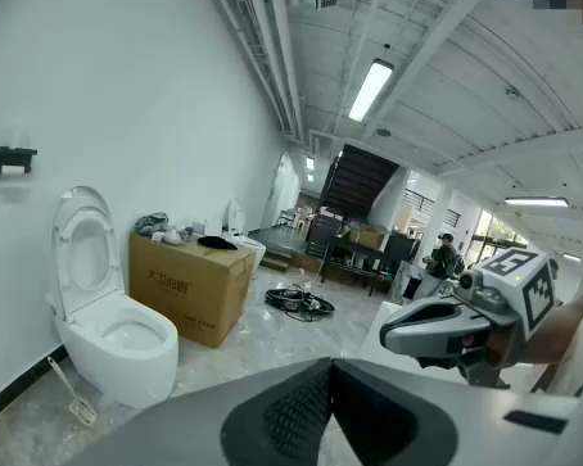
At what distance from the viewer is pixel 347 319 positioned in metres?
2.237

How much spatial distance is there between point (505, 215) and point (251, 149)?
19.442 ft

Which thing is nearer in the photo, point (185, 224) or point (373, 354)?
point (373, 354)

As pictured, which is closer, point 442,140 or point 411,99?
point 411,99

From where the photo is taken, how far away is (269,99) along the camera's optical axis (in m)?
2.964

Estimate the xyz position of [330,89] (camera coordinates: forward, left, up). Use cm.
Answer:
(262.5, -50.1, 221.2)

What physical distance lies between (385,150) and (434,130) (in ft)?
3.926

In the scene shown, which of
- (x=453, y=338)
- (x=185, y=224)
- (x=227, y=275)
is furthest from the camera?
(x=185, y=224)

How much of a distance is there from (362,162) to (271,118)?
219.8 centimetres

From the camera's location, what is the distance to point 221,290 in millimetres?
1257

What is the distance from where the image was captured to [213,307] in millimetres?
1279

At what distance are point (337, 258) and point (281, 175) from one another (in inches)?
118.23

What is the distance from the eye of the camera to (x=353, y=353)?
5.121ft

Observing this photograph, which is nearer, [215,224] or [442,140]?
[215,224]

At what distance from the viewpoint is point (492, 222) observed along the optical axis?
3512mm

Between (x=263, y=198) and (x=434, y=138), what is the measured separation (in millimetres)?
3659

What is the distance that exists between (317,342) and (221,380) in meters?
0.958

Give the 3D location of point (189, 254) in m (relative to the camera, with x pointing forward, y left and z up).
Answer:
(1.251, 0.679, -0.130)

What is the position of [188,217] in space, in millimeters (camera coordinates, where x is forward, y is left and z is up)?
(2019, 1094, 178)

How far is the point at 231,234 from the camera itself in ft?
9.522

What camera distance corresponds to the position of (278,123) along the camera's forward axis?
3841mm

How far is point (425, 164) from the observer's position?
339.4 cm

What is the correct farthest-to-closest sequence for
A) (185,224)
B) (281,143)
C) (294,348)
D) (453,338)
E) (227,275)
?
(281,143) > (185,224) > (294,348) > (227,275) > (453,338)
